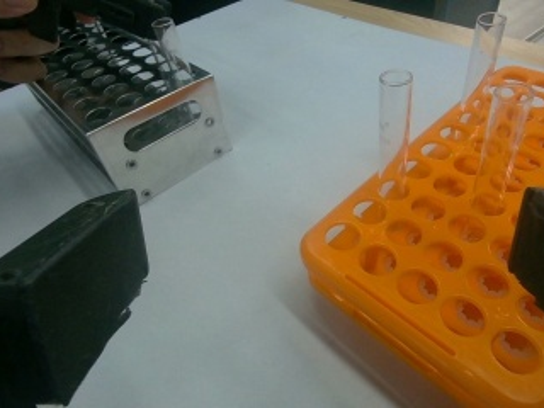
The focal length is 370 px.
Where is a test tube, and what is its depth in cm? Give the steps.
Location: (396, 79)
Edge pixels: (380, 134), (409, 134)
Size in pixels = 409 - 380 = 29 px
Physical size ≈ 1.4 cm
Depth = focal length × physical size / size in pixels = 370 × 1.4 / 29 = 17.9 cm
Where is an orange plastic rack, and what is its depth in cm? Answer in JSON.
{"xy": [405, 252], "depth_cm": 18.1}
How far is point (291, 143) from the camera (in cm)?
33.3
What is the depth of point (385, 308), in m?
0.164
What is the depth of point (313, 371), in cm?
19.3
